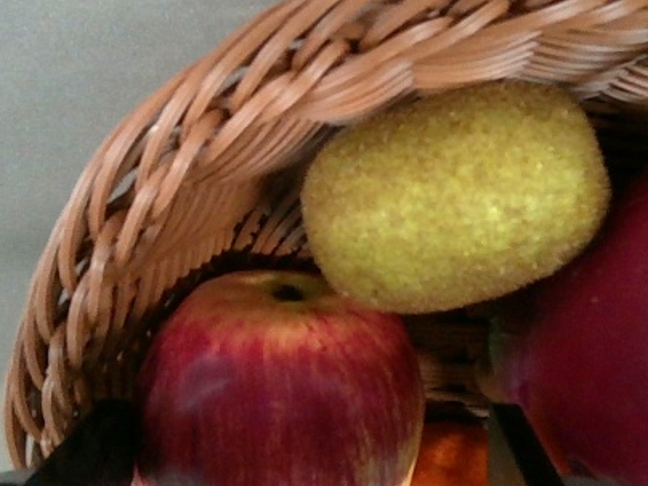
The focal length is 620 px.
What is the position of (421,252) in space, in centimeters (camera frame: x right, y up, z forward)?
(1.8, -0.2, 11.8)

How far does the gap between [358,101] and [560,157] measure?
0.130 ft

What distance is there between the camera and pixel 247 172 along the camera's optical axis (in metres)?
0.135

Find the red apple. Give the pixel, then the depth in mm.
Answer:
[275,416], 128 mm

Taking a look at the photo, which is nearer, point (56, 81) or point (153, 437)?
point (153, 437)

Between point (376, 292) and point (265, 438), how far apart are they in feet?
0.120

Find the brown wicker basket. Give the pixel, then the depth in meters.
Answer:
(315, 71), 0.106 meters

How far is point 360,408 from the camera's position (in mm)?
132

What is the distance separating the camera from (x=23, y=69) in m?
0.172

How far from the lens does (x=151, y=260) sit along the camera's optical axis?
14.0 centimetres

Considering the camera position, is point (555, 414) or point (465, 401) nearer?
point (555, 414)

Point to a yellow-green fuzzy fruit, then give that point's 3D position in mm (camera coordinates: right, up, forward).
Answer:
[456,196], at (24, 9, 113)

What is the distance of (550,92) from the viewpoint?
0.120m

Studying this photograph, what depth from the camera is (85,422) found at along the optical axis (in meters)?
0.140

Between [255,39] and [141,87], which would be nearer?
[255,39]

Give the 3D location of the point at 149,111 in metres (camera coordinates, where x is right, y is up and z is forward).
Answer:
(-0.031, 0.024, 0.111)

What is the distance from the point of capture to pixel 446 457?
0.184 meters

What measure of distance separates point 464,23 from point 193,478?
103 millimetres

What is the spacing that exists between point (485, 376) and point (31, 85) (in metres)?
0.151

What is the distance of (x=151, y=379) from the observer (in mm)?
142
